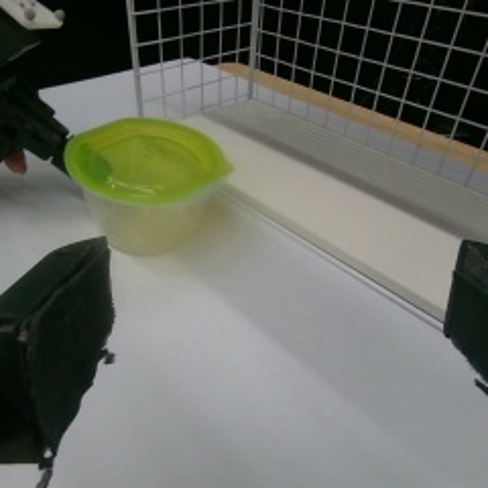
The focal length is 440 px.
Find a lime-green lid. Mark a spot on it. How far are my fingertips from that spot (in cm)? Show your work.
Where the fingertips would meet: at (270, 269), depth ~ 11.2 cm
Lime-green lid: at (145, 161), depth ~ 35.2 cm
Forward = object depth - fingertip depth = 35.2 - 11.2 = 24.0 cm
Right of the fingertips ~ -8.0 cm
Down from the fingertips ~ -7.2 cm
Distance = sqrt(forward**2 + right**2 + down**2) = sqrt(24.0**2 + (-8.0)**2 + (-7.2)**2) = 26.3 cm
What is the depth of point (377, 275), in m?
0.295
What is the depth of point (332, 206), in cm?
35.0
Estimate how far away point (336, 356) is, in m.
0.253
